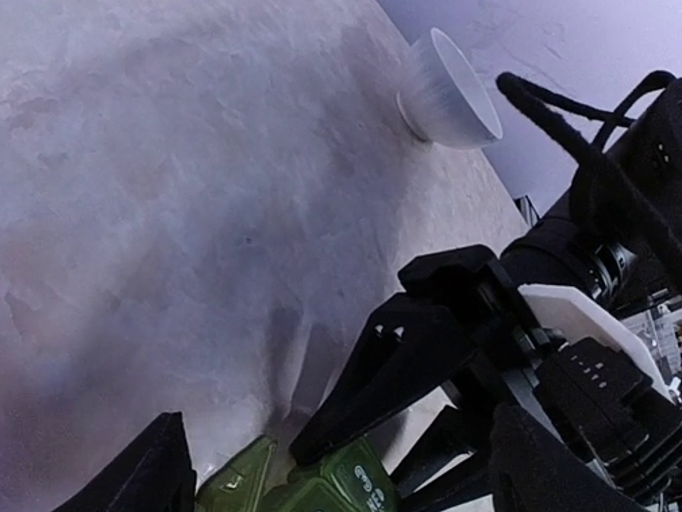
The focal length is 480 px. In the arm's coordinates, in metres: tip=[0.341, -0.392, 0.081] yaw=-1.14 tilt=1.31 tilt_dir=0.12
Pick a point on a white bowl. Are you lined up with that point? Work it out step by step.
White bowl: pixel (446, 104)
Where the gripper would land if it went straight down: (173, 461)
Error right in the image ≈ 0.160 m
Error up in the image ≈ 0.282 m
Image right, in the arm's axes = (cos(yaw), sin(yaw)) = (cos(-1.14), sin(-1.14)) = (0.418, -0.909)
Image up, in the arm's axes = (-sin(yaw), cos(yaw)) = (0.909, 0.418)
Move = error right × image right + error up × image up = 0.160 × (0.418, -0.909) + 0.282 × (0.909, 0.418) = (0.323, -0.028) m
Goal = tip + move = (0.341, -0.392) + (0.323, -0.028) = (0.664, -0.420) m
Distance to move = √(0.323² + (-0.028)²) = 0.324 m
Lined up (within 0.02 m)? 0.324 ≥ 0.02, so no
